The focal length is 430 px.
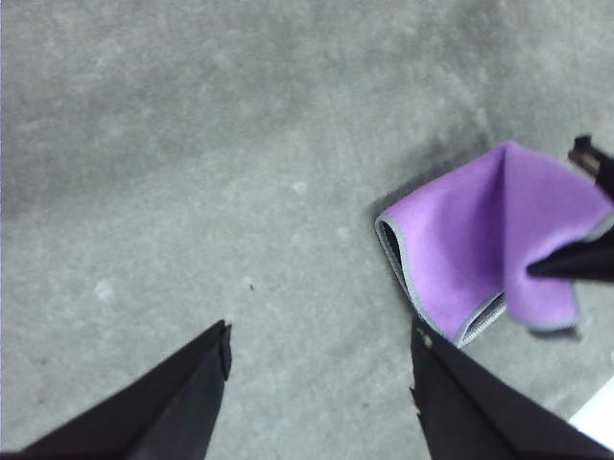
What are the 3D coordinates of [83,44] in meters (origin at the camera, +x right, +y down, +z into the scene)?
(-0.122, -0.096, 0.227)

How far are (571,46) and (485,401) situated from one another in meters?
0.435

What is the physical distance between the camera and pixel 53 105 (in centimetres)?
22.1

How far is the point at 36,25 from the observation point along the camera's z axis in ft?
0.712

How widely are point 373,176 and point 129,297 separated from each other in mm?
176

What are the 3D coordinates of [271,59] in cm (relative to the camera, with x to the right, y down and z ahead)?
(-3.0, -10.6, 27.4)

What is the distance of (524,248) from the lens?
10.65 inches

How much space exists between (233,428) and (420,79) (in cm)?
27.4

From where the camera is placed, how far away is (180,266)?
251 millimetres

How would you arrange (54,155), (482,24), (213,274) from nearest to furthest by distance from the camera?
(54,155) < (213,274) < (482,24)

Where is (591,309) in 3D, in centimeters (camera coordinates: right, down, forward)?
(26.7, 7.8, 43.0)

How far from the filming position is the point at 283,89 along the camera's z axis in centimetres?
27.7

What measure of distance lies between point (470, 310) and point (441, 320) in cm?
2.7

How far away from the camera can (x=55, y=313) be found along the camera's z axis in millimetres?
224

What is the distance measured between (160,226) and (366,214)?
5.42 inches

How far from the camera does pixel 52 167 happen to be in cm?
22.2

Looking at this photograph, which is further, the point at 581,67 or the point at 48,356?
the point at 581,67

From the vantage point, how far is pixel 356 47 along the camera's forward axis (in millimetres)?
301

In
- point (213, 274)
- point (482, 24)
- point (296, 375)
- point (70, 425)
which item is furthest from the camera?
point (482, 24)

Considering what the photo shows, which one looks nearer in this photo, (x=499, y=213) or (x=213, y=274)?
(x=213, y=274)

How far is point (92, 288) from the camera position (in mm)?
231

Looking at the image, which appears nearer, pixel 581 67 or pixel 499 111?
pixel 499 111

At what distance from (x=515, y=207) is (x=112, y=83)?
10.01 inches
